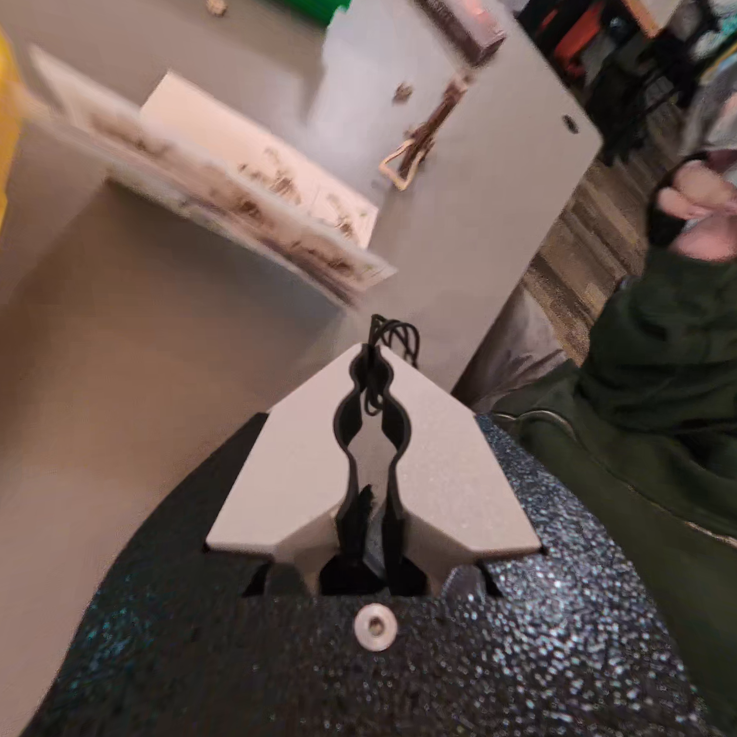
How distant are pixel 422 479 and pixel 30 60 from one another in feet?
1.071

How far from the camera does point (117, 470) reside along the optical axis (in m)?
0.173

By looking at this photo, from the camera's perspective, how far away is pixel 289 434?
8.8 centimetres

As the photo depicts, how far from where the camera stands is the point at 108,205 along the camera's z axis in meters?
0.211

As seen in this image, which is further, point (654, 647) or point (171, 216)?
point (171, 216)

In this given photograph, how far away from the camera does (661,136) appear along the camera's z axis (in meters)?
3.176

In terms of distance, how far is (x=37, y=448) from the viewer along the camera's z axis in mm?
162

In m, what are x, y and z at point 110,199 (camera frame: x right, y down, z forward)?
(-0.152, -0.098, 0.213)

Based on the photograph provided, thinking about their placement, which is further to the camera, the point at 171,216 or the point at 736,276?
the point at 736,276

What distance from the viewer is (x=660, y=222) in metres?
0.277

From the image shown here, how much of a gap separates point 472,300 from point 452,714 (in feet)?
1.064

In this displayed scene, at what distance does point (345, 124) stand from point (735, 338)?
0.387m

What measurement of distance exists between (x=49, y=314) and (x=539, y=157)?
1.820 ft

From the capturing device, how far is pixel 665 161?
3011 millimetres

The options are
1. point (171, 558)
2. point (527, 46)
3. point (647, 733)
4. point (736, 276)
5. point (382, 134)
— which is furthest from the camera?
point (527, 46)

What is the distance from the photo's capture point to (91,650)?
1.93 inches

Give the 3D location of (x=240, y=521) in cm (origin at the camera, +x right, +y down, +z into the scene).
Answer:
(-2.5, 3.0, 6.7)

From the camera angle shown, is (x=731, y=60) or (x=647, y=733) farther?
(x=731, y=60)

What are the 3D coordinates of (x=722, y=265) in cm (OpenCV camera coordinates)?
(27.1, -7.7, 27.0)

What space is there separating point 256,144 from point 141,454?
22.0 cm

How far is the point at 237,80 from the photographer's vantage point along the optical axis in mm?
286

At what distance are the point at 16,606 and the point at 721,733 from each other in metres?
0.367

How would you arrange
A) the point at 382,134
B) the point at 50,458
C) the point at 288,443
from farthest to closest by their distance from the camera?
1. the point at 382,134
2. the point at 50,458
3. the point at 288,443
